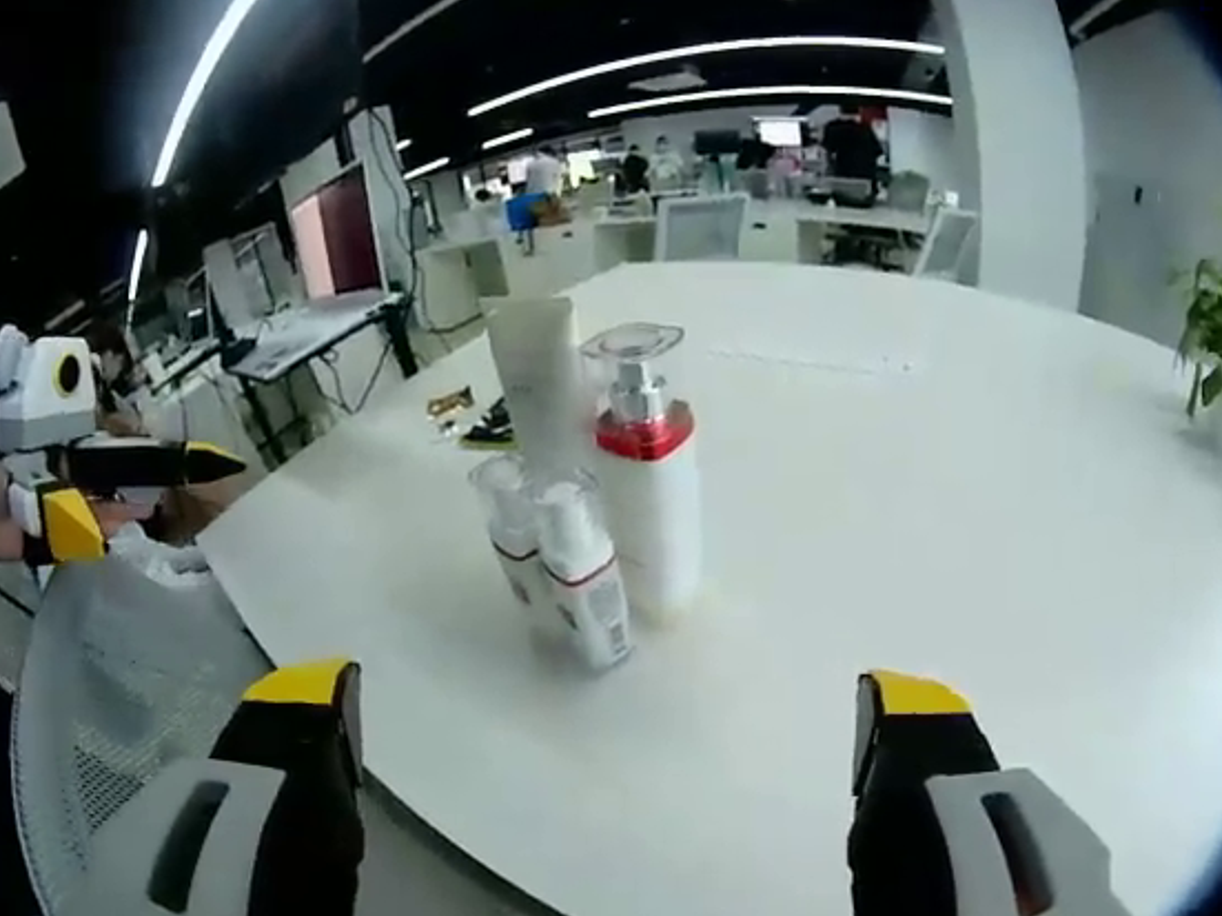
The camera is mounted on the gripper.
- Does the small bottle at (577, 553) surpass 20 mm in width? Yes or no?
= Yes.
